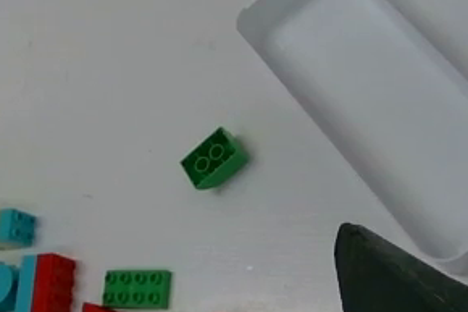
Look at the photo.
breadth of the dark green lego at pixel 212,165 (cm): 3.7
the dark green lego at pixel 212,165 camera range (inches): 20.5
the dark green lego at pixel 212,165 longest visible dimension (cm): 5.4
